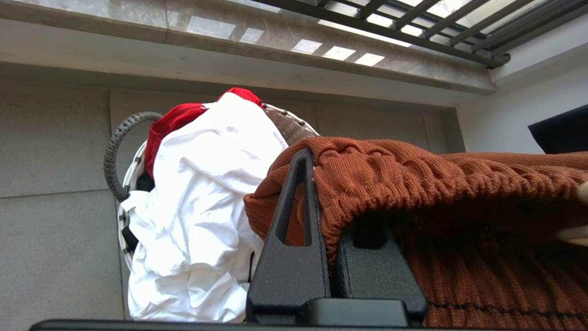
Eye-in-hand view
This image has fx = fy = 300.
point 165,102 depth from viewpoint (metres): 0.83
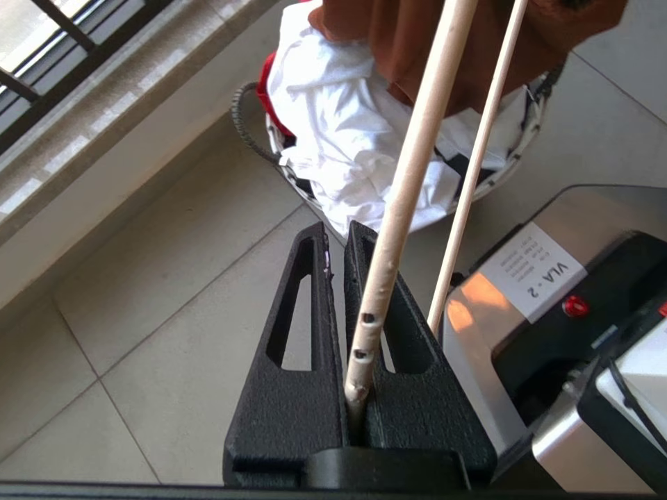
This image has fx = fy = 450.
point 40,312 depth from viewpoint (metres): 1.04
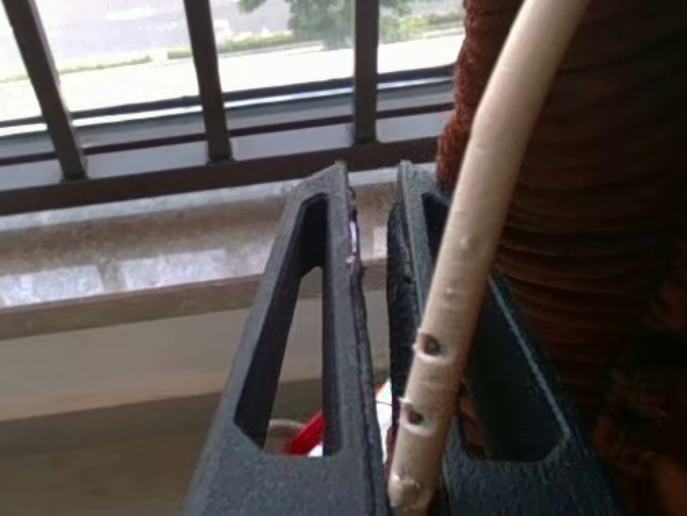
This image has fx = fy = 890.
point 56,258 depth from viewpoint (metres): 0.84
